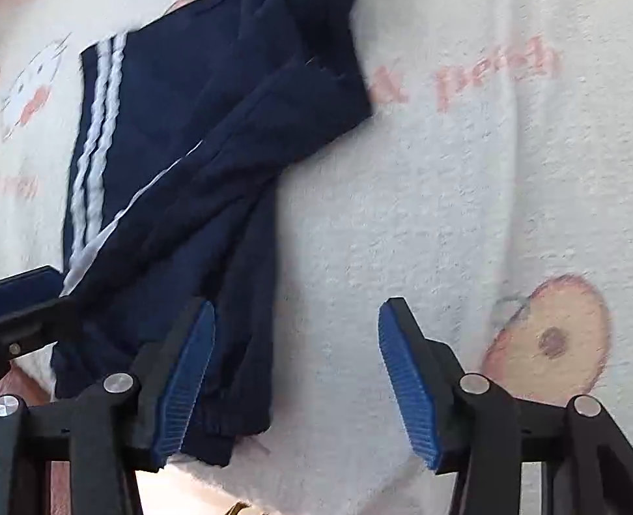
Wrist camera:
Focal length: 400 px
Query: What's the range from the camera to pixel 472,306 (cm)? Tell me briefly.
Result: Depth: 15.4 cm.
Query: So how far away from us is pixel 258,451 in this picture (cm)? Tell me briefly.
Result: Maybe 18.7 cm.
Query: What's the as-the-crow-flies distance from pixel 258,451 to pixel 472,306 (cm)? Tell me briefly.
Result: Roughly 12.5 cm in a straight line.
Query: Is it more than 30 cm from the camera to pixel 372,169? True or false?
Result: false
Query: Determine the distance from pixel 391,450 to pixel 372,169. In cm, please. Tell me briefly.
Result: Approximately 12.8 cm.
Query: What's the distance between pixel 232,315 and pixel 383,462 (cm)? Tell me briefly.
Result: About 9.8 cm.
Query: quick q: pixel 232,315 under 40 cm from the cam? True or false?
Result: true
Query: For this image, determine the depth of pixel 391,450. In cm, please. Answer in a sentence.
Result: Pixel 391,450 sits about 16.4 cm away.
